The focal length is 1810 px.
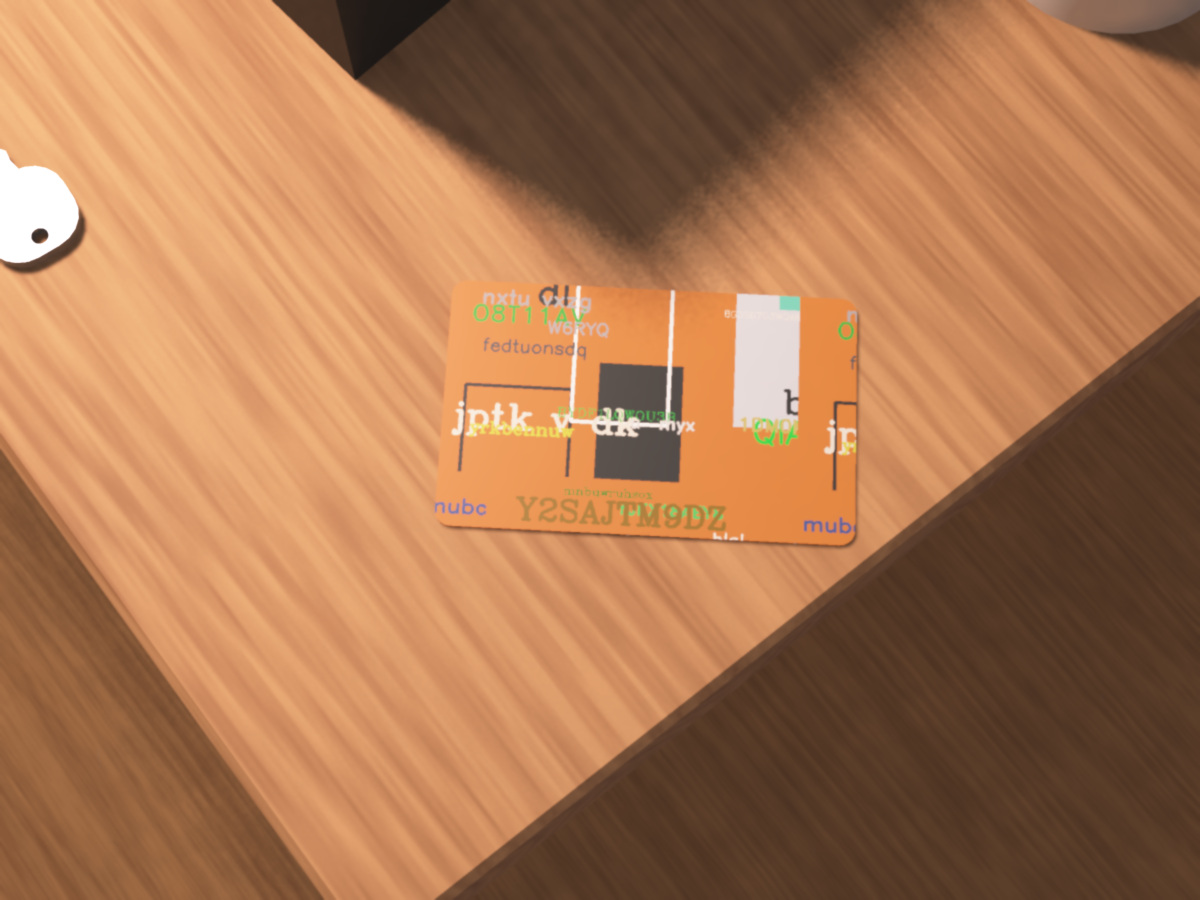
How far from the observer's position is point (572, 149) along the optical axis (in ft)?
1.294

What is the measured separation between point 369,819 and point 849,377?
0.437 feet

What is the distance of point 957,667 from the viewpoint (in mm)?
1091

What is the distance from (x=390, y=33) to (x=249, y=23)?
34 mm

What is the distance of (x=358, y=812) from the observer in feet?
1.155

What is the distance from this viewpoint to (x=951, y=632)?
1098 mm

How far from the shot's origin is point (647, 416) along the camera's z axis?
0.376 metres

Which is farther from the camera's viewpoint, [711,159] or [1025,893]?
[1025,893]

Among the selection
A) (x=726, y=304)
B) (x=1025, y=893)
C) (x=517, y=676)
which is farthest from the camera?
(x=1025, y=893)

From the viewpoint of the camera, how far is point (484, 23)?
0.403 meters

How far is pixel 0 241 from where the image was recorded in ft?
1.258

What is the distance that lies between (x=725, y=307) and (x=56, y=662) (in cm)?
80.4

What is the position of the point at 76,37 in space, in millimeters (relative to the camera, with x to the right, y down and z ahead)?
(-116, -92, 402)

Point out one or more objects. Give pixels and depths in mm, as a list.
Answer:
- card (649,413): 376 mm

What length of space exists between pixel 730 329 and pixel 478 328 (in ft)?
0.175

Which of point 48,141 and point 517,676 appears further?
point 48,141

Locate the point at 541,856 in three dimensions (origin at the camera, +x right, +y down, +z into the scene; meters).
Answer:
(-0.034, 0.238, 1.056)

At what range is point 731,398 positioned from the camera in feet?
1.237
